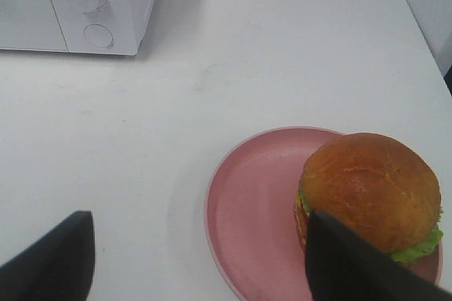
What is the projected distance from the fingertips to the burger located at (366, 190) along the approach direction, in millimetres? 152 mm or so.
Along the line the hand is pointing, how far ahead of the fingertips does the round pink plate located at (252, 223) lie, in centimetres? 21.9 cm along the approach axis.
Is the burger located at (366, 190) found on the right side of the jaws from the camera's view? Yes.
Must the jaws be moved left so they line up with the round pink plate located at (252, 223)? No.
